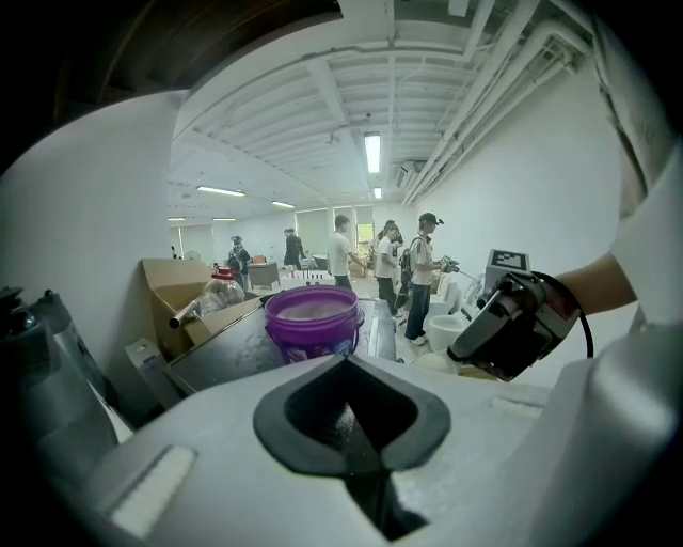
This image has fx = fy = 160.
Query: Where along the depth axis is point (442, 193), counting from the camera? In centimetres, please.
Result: The distance from the camera to point (442, 193) is 269.1 centimetres.
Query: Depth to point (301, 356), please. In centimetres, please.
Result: Along the camera's viewing axis, point (301, 356) is 22.2 centimetres out.
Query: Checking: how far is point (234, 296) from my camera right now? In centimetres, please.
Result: Along the camera's viewing axis, point (234, 296) is 77.1 centimetres out.
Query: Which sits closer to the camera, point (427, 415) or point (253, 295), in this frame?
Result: Of point (253, 295) and point (427, 415), the one nearer the lens is point (427, 415).
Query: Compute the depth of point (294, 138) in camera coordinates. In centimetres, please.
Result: The distance from the camera to point (294, 138) comes out to 181.4 centimetres.
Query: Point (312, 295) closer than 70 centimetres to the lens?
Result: yes
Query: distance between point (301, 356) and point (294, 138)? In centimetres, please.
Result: The distance separating point (301, 356) and point (294, 138) is roughly 266.5 centimetres.
